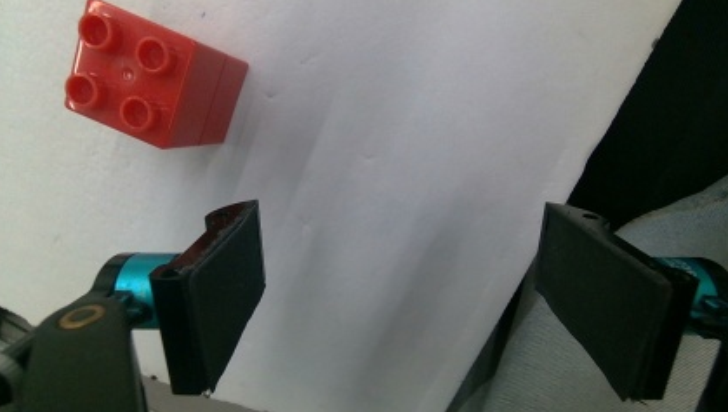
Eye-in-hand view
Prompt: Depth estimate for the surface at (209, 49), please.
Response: Estimated at 10.6 cm.

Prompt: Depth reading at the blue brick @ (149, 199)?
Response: I don't see a blue brick.

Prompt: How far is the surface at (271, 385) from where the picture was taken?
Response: Close to 15.8 cm.

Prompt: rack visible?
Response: Nope

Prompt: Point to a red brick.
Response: (152, 73)

